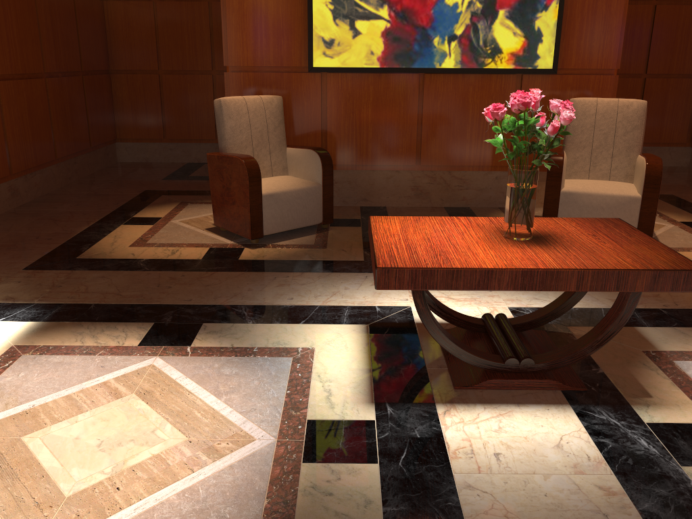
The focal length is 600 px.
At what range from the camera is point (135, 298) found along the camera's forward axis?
3194 millimetres

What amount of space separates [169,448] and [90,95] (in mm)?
5483

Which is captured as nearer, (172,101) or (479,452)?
(479,452)

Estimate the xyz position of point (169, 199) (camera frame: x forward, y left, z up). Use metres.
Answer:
(5.44, 1.60, 0.33)

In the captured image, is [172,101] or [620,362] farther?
[172,101]

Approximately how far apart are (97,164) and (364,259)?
4.24m

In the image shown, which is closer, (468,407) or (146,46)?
(468,407)

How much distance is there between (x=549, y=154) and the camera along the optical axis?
2.29 meters

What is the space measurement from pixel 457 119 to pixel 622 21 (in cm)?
149

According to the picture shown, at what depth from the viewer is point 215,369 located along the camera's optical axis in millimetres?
2473

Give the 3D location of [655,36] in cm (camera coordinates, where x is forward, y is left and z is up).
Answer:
(685, -355, 228)

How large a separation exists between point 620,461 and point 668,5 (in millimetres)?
6490

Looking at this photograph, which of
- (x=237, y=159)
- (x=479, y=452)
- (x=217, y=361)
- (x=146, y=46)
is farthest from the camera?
(x=146, y=46)

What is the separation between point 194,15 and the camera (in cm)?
682

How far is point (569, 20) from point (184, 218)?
344cm

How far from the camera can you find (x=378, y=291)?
10.9 ft

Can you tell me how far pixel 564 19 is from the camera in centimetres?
476

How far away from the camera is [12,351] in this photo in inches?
103

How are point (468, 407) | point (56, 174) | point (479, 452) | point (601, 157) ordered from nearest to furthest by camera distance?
point (479, 452)
point (468, 407)
point (601, 157)
point (56, 174)

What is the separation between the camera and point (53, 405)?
2210 mm

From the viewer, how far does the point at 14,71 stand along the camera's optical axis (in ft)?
16.4

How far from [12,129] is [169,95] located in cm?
233

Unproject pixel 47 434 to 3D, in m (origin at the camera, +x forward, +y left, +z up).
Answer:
(2.04, 1.02, -0.68)
